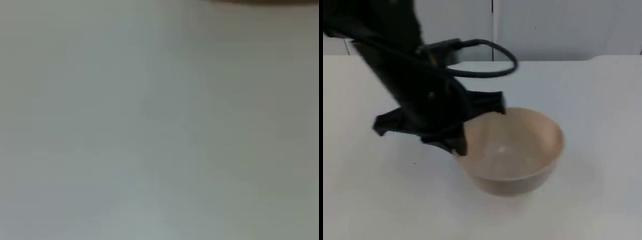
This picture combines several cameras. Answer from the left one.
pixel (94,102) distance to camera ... 20.5 cm
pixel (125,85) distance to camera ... 20.6 cm
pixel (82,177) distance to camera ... 20.7 cm
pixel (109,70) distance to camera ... 20.5 cm
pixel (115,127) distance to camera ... 20.6 cm
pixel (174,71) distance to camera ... 20.8 cm
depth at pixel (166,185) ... 21.0 cm
